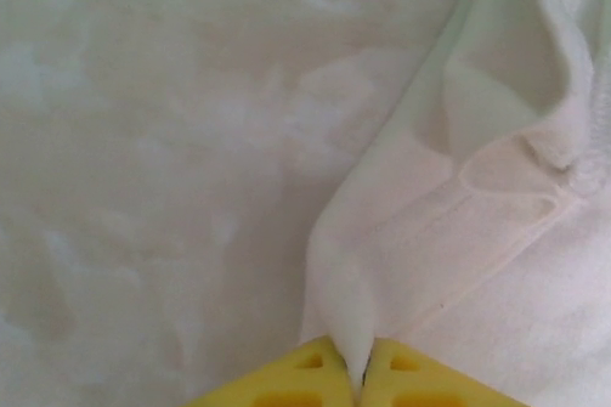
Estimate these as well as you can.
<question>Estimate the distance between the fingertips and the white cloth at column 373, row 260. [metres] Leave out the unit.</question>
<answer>0.022</answer>
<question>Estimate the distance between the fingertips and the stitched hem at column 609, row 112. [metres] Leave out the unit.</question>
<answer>0.083</answer>
